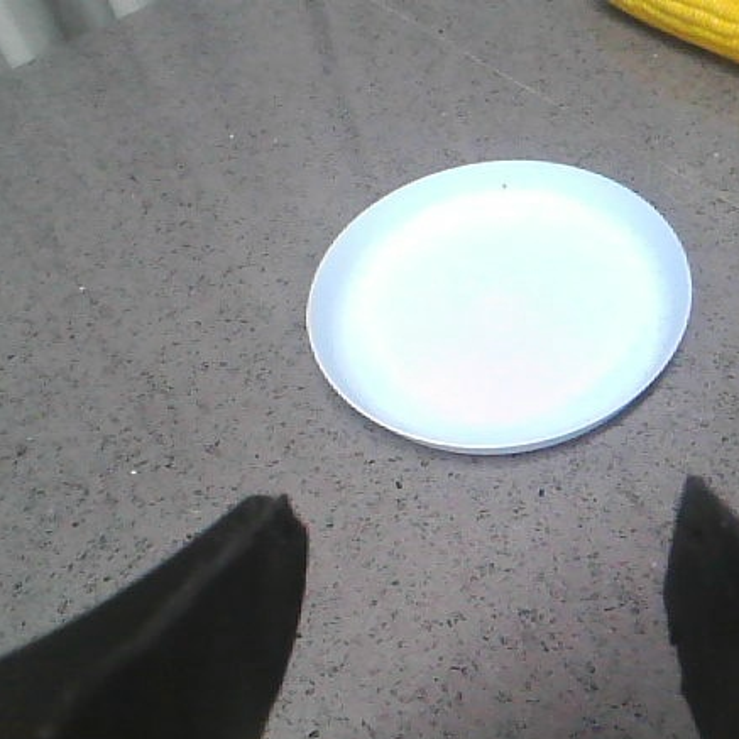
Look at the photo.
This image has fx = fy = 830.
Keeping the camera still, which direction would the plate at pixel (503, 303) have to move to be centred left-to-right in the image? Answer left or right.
Left.
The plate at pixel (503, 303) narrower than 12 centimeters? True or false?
False.
